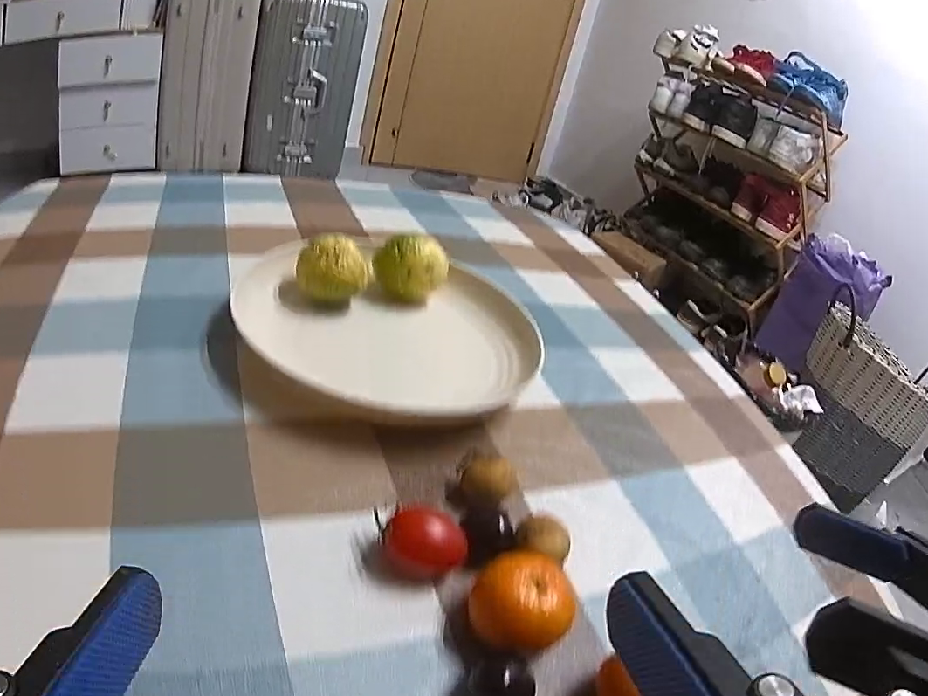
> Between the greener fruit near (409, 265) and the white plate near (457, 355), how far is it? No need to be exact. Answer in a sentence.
distance from the white plate near (457, 355) to the greener fruit near (409, 265) is roughly 72 millimetres
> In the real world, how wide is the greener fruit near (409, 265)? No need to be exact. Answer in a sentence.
The span of the greener fruit near (409, 265) from edge to edge is 51 millimetres.
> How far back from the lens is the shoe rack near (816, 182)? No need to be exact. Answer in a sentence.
The photo places the shoe rack near (816, 182) at a depth of 1086 millimetres.
